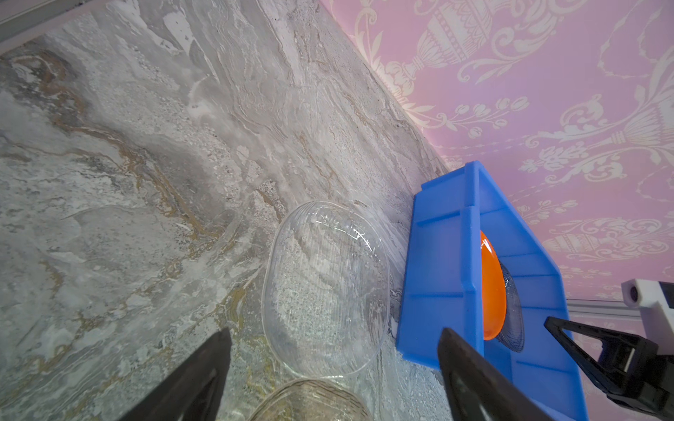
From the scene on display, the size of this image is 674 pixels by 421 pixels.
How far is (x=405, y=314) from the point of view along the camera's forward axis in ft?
0.933

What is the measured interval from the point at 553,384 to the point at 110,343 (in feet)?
1.926

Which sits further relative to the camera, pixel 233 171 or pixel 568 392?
pixel 568 392

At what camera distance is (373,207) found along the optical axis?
0.310 m

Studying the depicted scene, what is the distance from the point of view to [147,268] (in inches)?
6.12

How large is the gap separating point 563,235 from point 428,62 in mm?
516

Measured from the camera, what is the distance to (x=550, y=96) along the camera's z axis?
361 mm

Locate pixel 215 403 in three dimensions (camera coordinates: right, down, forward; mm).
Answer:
(-42, 66, 84)

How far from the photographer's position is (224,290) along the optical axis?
0.180 m

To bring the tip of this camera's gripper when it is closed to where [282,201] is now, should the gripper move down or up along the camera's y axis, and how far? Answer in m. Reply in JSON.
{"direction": "up", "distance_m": 0.055}

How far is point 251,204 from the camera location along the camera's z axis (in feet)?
0.686

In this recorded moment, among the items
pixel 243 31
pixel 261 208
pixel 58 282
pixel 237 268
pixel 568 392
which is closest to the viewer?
pixel 58 282

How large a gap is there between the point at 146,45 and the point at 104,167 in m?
0.100

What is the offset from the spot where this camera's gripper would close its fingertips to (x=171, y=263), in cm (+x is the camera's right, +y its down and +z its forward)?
(-11.2, -1.4, 7.0)

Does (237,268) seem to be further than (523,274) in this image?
No

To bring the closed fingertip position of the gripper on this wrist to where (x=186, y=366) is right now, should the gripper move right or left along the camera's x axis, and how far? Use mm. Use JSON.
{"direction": "left", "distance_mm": 45}

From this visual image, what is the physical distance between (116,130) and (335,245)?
198 mm

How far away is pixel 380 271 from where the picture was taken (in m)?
0.291

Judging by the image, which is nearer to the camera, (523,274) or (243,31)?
(243,31)

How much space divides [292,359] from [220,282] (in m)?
0.087

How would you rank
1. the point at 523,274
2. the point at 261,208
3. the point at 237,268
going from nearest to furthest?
the point at 237,268
the point at 261,208
the point at 523,274

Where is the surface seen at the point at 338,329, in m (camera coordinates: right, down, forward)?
(0.004, 0.115, 0.235)

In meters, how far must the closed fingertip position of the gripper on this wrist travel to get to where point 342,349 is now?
0.160

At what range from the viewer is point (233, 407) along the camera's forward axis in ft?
0.548

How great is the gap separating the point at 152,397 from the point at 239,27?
0.288 m

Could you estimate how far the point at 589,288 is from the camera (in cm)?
68.0

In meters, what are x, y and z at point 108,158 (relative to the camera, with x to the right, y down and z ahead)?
(-0.149, -0.029, 0.155)
